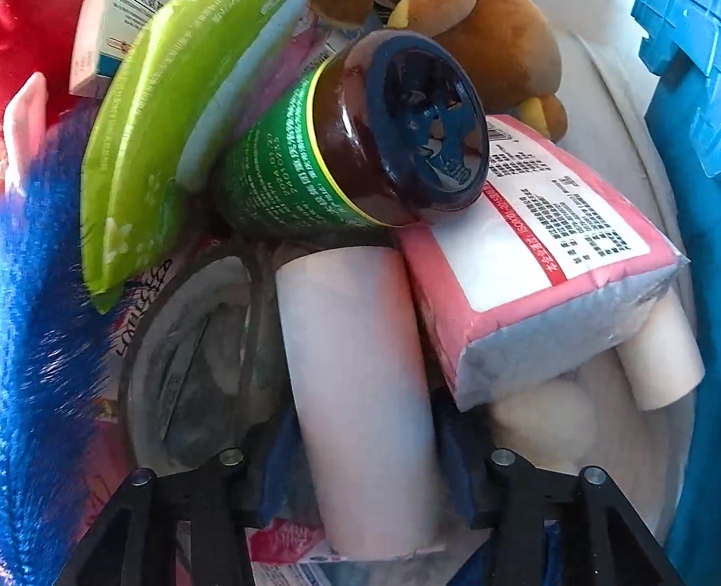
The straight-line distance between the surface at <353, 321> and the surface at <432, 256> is 2.7 centimetres.
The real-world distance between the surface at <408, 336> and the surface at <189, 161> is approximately 8.0 centimetres.
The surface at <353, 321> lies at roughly 8.4 centimetres from the camera.
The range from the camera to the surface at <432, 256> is 8.3 centimetres.
